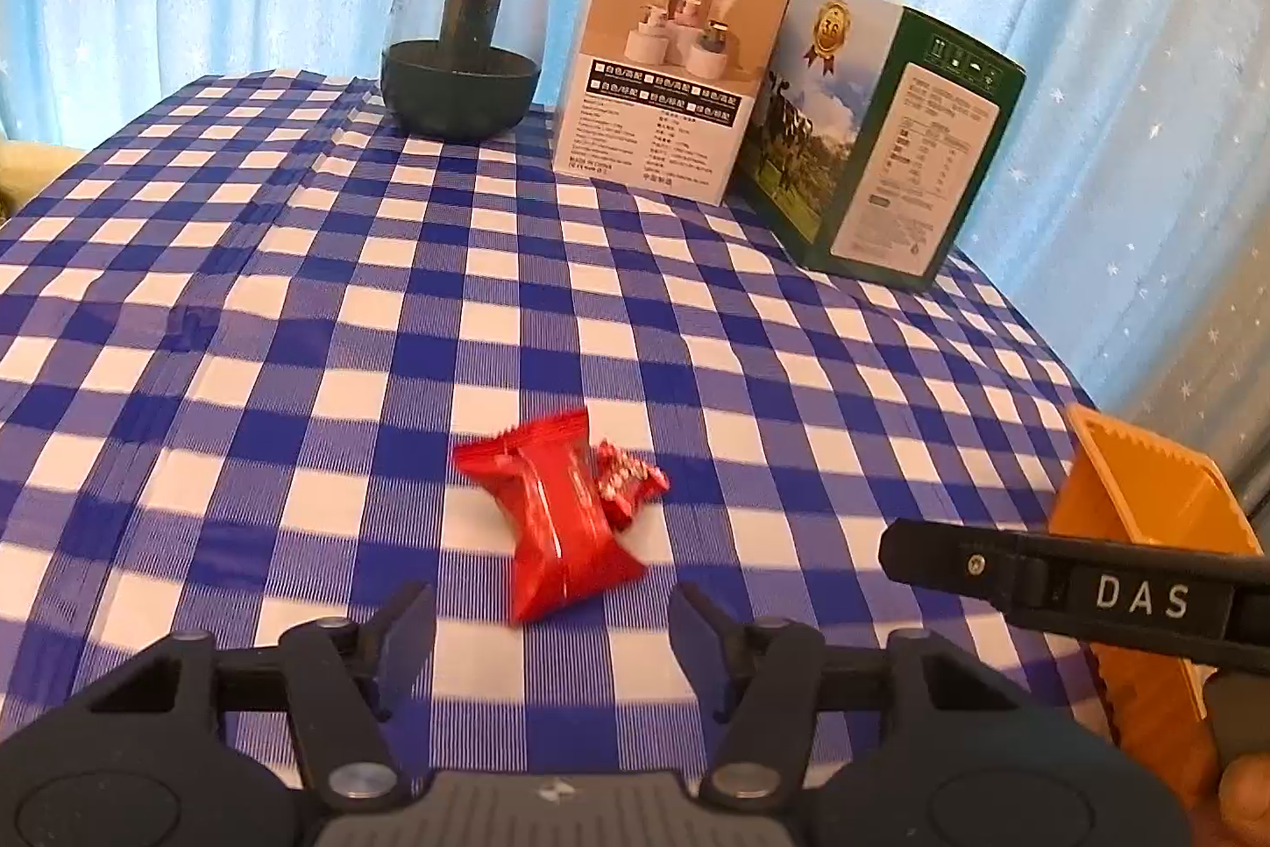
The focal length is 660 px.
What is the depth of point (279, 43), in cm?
70.8
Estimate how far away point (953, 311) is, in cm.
44.6
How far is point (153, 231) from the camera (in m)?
0.307
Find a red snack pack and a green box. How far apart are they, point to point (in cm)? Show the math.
Red snack pack: pixel (535, 466), depth ≈ 20.8 cm
Green box: pixel (881, 114), depth ≈ 34.3 cm
Difference in the image plane ≈ 30.3 cm
Depth difference = 34.3 - 20.8 = 13.5 cm
Distance = sqrt(difference in the image plane^2 + depth difference^2) = sqrt(30.3^2 + 13.5^2) = 33.2 cm
